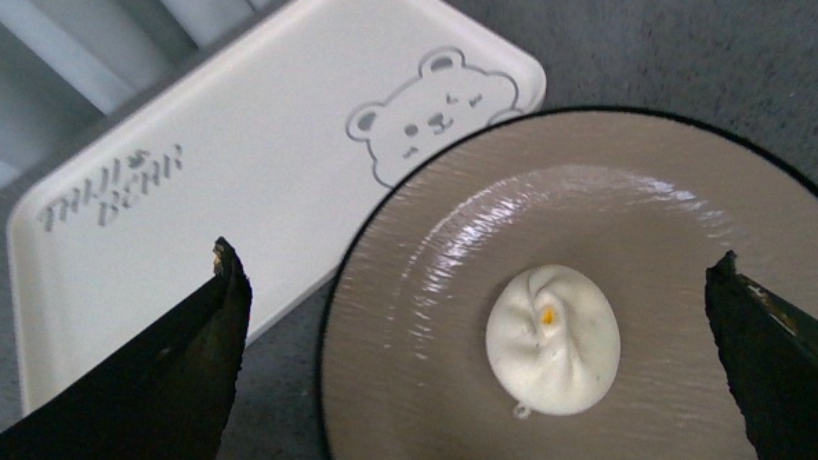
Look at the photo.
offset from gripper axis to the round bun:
Right by 0.040 m and down by 0.090 m.
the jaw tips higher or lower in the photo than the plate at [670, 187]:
Lower.
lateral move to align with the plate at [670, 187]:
Right by 0.103 m.
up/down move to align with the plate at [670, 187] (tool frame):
Down by 0.062 m.
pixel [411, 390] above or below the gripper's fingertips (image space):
Below.
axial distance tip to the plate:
0.133 m.
